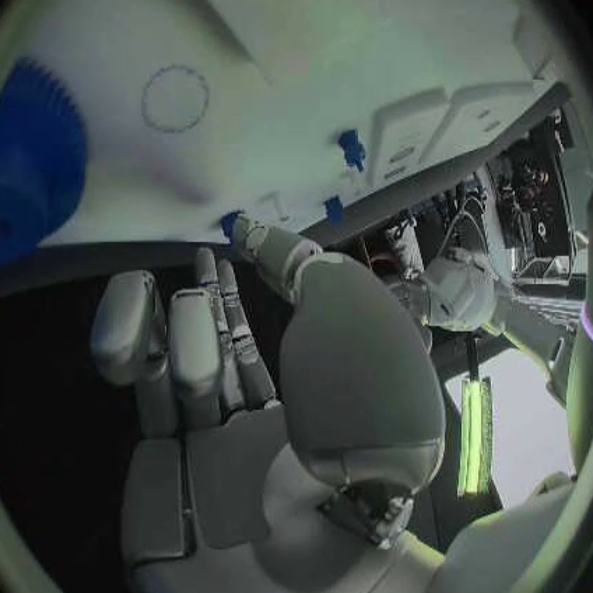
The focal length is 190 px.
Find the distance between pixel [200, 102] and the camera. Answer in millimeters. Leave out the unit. 50
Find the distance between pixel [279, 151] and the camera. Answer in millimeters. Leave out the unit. 100
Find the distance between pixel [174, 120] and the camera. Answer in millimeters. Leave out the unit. 50
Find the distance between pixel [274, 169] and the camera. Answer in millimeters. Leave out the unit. 116
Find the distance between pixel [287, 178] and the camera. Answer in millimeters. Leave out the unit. 133
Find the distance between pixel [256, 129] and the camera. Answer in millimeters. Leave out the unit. 76
